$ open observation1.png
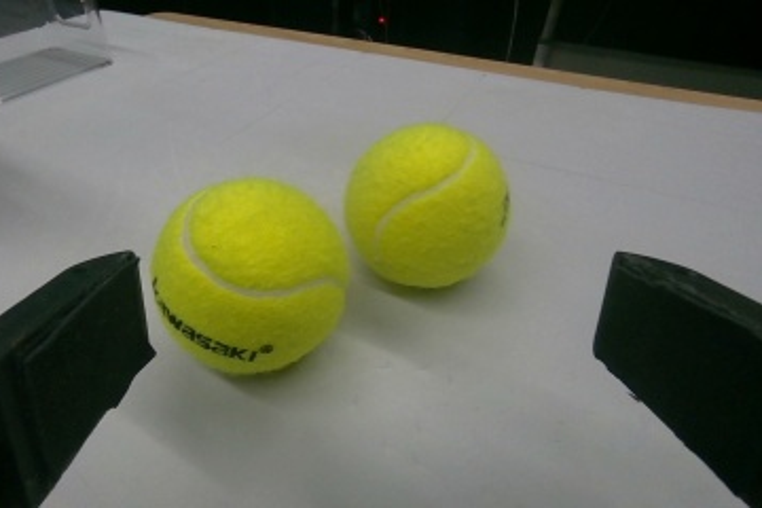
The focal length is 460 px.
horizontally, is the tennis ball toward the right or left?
left
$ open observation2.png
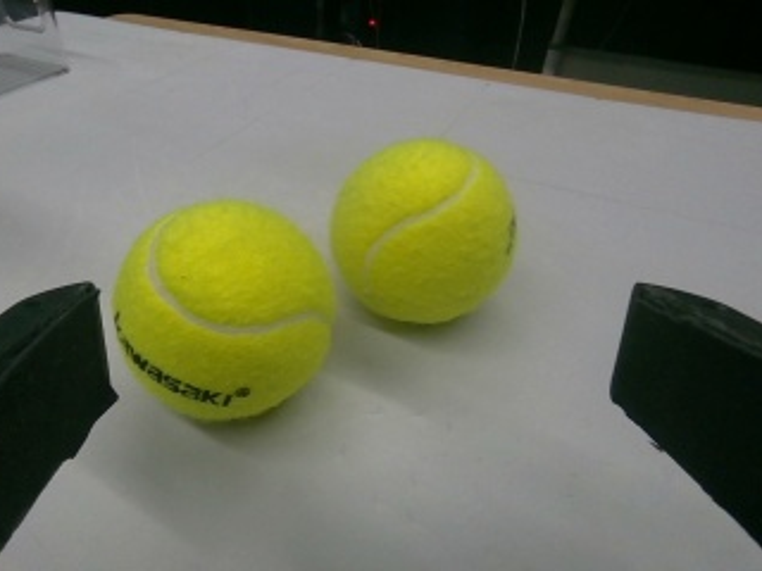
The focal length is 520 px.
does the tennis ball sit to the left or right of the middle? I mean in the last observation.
left
